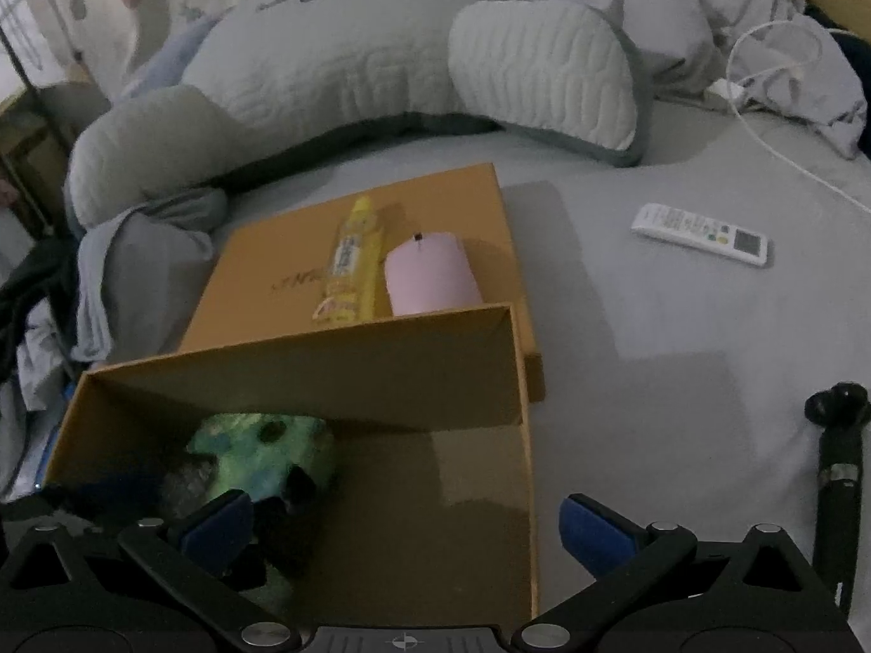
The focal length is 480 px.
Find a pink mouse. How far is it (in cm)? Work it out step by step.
Position in the image: (427, 272)
Edges: (385, 278), (470, 266)
Size in the image = √((470 − 385)² + (278 − 266)²) = 86 px
True size ≈ 5.7 cm
Distance = focal length × true size ÷ size in the image = 480 × 5.7 ÷ 86 = 31.8 cm
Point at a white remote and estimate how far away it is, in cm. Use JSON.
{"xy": [667, 224], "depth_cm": 35.8}
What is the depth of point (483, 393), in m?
0.266
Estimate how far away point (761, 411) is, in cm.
24.9
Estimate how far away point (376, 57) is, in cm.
47.2
